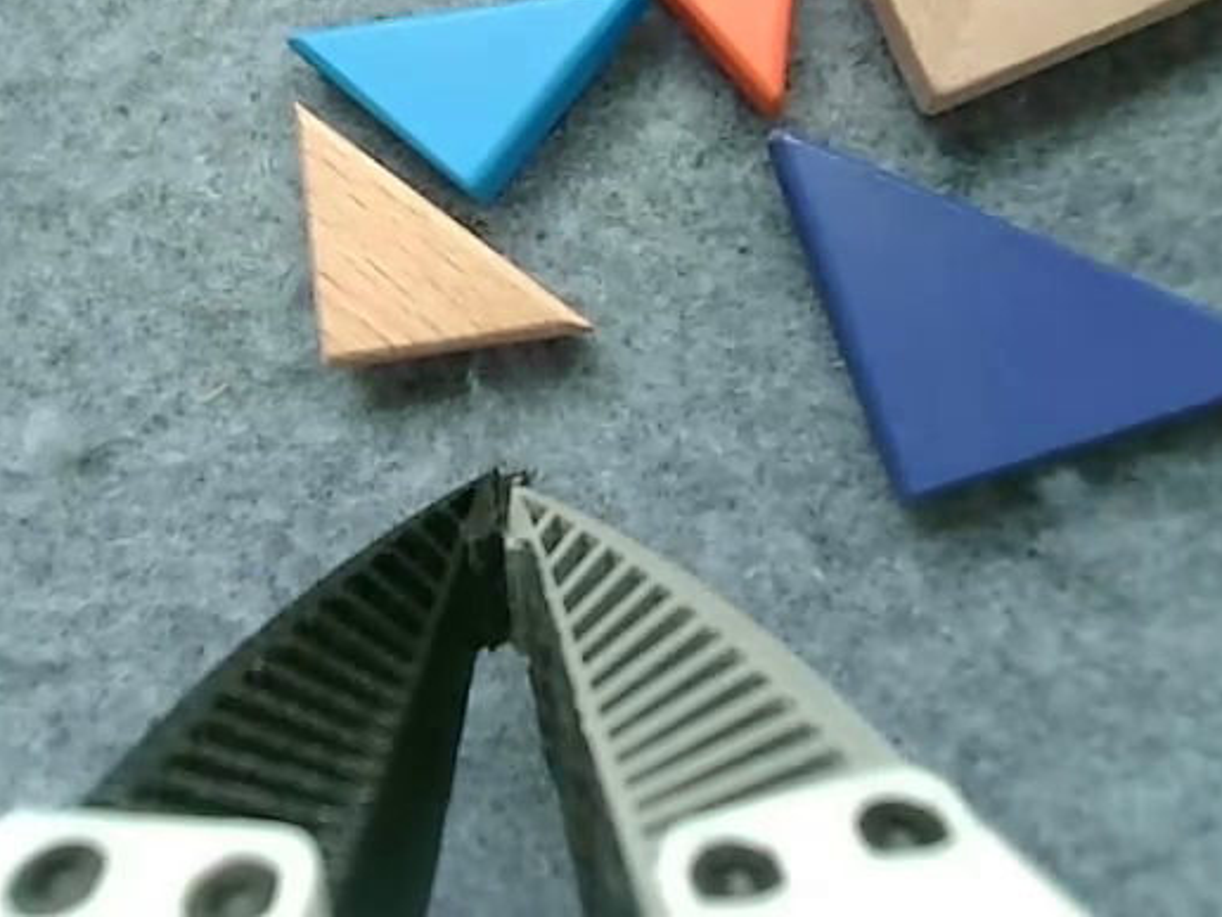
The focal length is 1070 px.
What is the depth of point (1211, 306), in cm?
12.8
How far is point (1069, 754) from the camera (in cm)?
12.6
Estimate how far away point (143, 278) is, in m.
0.15
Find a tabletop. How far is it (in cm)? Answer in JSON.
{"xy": [22, 375], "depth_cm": 15.1}
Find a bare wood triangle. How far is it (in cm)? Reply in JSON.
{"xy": [401, 254], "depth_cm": 13.4}
